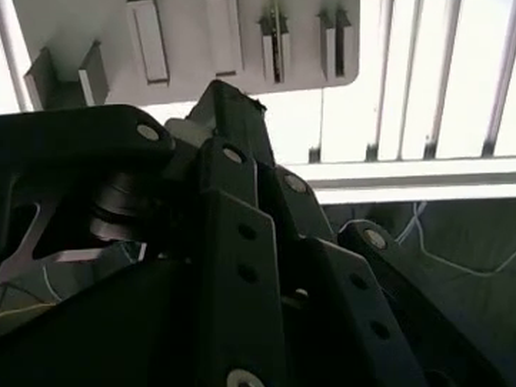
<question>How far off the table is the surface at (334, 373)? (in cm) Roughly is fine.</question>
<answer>29 centimetres</answer>
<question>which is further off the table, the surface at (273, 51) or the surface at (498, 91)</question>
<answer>the surface at (273, 51)</answer>
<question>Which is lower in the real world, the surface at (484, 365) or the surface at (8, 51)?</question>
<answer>the surface at (8, 51)</answer>
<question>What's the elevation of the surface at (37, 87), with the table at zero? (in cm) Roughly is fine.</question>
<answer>4 centimetres</answer>
